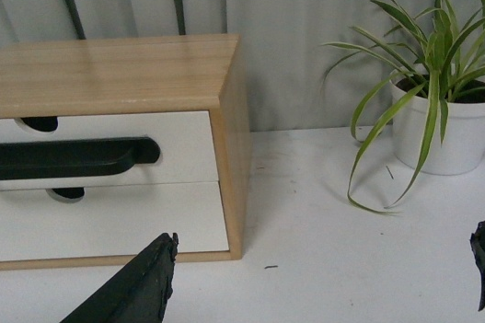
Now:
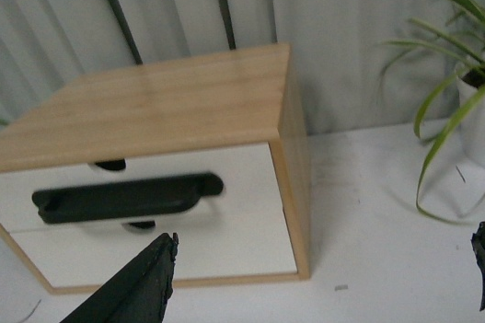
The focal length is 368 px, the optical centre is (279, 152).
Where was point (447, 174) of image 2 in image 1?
[378, 172]
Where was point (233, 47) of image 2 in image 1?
[182, 33]
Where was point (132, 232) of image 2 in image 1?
[57, 200]
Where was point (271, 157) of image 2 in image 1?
[210, 126]
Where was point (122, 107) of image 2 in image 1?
[60, 72]
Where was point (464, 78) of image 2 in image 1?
[397, 84]
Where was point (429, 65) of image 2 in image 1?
[367, 72]
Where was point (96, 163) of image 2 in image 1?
[23, 119]
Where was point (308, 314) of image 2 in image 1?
[237, 291]
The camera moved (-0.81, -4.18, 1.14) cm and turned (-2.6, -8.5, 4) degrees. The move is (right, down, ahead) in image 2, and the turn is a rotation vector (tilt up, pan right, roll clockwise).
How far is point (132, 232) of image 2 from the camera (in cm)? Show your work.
Match in image 1: (57, 200)
Lens distortion: small
Without the rotation = (57, 200) rotated by (2.6, 8.5, -4) degrees = (130, 193)
Disparity in y = 193 - 232 = -39 px
Pixels from centre = 193 - 152 = 41 px
Depth = (focal length × move down - pixels from centre × move ahead) / disparity = (368 × (-4.18) - 41 × 1.14) / (-39) = (-1538.24 - 46.74) / (-39) = -1584.98 / (-39) = 40.6 cm
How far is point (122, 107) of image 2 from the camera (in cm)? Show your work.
Match in image 1: (60, 72)
Lens distortion: small
Without the rotation = (60, 72) rotated by (2.6, 8.5, -4) degrees = (122, 74)
Disparity in y = 74 - 107 = -33 px
Pixels from centre = 74 - 152 = -78 px
Depth = (focal length × move down - pixels from centre × move ahead) / disparity = (368 × (-4.18) - (-78) × 1.14) / (-33) = (-1538.24 - (-88.92)) / (-33) = -1449.32 / (-33) = 43.9 cm
